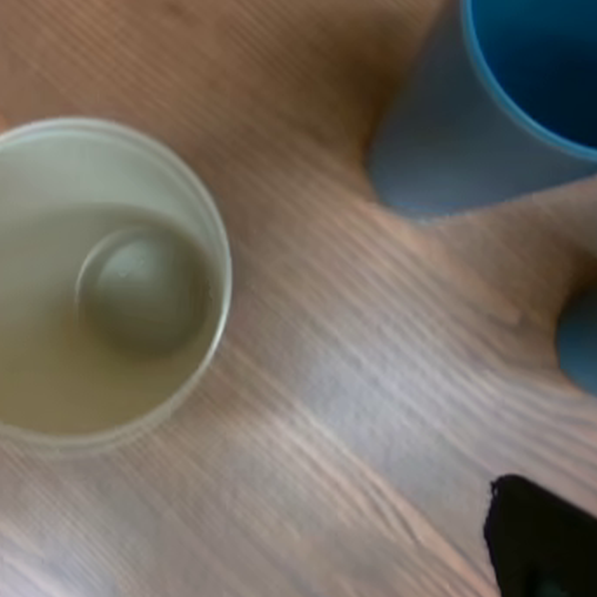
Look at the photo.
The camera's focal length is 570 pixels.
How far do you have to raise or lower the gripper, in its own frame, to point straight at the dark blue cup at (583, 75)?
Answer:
5.3 centimetres up
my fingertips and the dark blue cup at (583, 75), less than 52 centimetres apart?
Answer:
Yes
